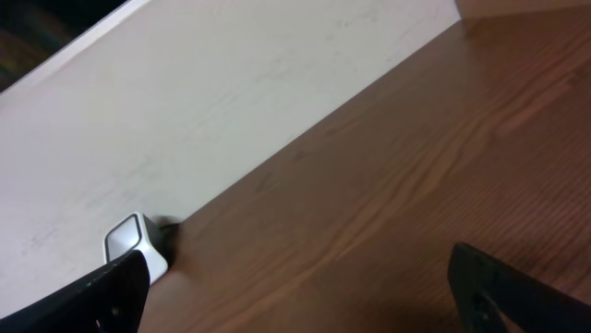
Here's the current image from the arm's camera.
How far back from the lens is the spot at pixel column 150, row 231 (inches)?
21.3 in
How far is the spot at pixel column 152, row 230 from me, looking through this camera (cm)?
55.3 cm
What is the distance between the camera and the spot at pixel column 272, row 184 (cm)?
53.4 cm
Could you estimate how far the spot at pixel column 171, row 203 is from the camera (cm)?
62.0 cm
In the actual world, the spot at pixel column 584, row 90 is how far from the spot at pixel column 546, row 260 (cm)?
21.3 cm
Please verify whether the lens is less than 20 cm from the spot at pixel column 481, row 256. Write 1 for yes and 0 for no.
1
